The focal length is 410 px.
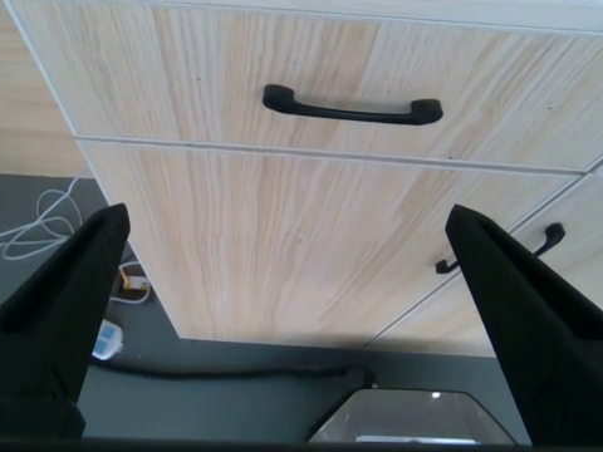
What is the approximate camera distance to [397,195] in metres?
0.405

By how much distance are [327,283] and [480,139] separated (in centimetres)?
32.6

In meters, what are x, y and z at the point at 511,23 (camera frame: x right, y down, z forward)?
(0.115, -0.111, 0.246)

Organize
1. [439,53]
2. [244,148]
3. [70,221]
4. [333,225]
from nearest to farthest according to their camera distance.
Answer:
[439,53] → [244,148] → [333,225] → [70,221]

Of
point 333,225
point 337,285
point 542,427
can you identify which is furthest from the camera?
point 337,285

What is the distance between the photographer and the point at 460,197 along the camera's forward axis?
40.7cm

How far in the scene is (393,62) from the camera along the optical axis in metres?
0.267

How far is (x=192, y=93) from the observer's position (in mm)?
286

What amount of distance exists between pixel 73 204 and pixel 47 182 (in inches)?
4.08

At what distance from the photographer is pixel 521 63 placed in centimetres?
27.1

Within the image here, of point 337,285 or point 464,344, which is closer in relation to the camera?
point 337,285

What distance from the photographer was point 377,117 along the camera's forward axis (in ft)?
0.956

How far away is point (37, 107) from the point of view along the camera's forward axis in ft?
2.888

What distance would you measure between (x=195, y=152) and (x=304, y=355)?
75.0 centimetres

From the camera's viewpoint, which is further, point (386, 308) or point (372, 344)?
point (372, 344)

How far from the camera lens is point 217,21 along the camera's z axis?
0.237m

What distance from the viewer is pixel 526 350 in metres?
0.099

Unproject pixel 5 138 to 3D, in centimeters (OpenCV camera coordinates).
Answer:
(-71.8, -21.3, 96.4)

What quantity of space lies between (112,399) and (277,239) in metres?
0.672

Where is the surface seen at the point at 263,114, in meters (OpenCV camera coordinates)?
(-0.028, -0.082, 0.310)

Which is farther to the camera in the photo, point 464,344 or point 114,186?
point 464,344

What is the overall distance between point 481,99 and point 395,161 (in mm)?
82

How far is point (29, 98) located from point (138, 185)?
68.0 centimetres
